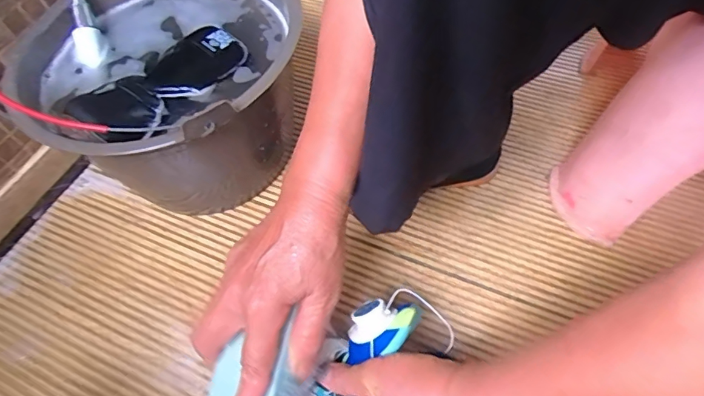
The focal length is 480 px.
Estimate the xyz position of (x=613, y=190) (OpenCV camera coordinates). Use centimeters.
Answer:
(23.7, -0.8, 42.6)

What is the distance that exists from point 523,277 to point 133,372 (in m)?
0.370

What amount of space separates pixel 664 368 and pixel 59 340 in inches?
18.94

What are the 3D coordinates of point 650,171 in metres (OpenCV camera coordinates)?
(0.253, -0.022, 0.395)

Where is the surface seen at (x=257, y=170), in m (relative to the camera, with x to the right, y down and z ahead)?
(-0.100, -0.030, 0.509)

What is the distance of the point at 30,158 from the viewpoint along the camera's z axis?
0.575 meters

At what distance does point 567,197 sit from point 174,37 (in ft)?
1.417

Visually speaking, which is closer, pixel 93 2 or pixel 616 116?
pixel 616 116

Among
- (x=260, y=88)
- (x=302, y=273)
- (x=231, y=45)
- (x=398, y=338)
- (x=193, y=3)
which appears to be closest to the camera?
(x=302, y=273)

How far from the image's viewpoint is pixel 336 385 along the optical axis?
36.2 centimetres

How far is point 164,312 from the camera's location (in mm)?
473

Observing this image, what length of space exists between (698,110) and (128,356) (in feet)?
1.698

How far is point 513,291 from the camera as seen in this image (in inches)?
18.05

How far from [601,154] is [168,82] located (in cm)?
40.2

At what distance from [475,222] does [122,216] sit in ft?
1.254

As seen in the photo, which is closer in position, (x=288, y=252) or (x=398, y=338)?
(x=288, y=252)

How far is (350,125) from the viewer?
330 mm

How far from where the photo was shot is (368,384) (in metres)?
0.333

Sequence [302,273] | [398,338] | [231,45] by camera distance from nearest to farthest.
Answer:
[302,273], [398,338], [231,45]

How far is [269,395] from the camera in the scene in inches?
12.45

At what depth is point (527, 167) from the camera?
528mm

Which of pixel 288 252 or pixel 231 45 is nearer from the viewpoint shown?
pixel 288 252

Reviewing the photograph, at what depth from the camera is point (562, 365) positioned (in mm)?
267
